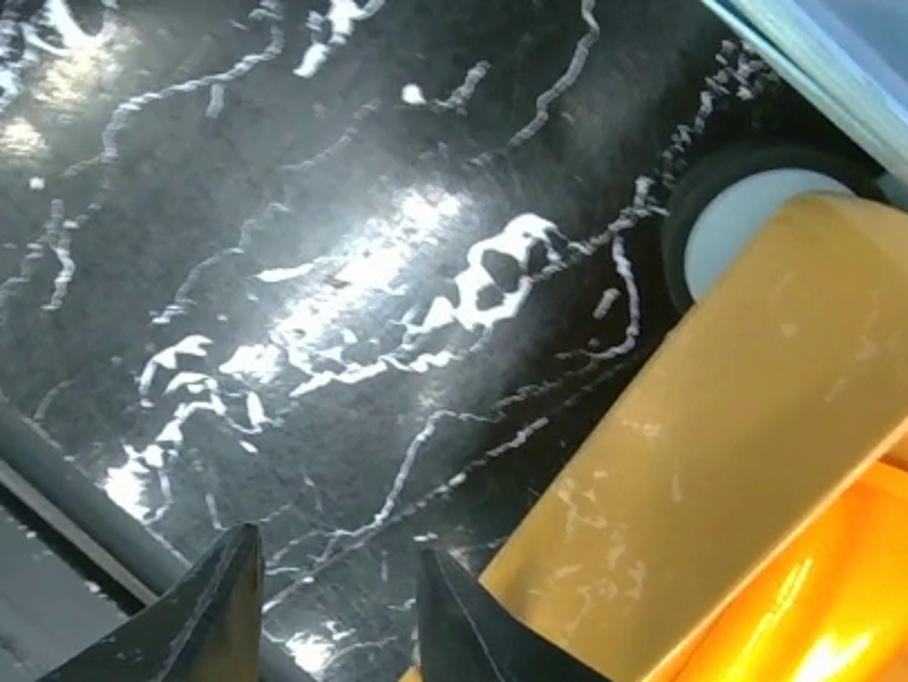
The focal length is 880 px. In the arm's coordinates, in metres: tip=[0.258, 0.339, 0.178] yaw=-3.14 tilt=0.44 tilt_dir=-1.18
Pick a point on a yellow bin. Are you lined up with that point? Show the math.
Yellow bin: at (781, 390)
Where the gripper would land: (420, 281)
Offset right in the image ~ 0.071 m
Offset up in the image ~ 0.029 m (measured in the arm's xy plane; from this camera angle, the point appears below the landing spot)
Image right, in the arm's axes = (cos(yaw), sin(yaw)) = (cos(-3.14), sin(-3.14)) = (-1.000, -0.002)
Image up, in the arm's axes = (-sin(yaw), cos(yaw)) = (0.002, -1.000)
Move = offset right * image right + offset up * image up = 0.071 * (-1.000, -0.002) + 0.029 * (0.002, -1.000) = (-0.071, -0.029) m
Target = tip + move = (0.258, 0.339) + (-0.071, -0.029) = (0.187, 0.310) m
Length of the move = sqrt((-0.071)**2 + (-0.029)**2) = 0.077 m
Lined up (within 0.02 m)? 0.077 >= 0.02, so no
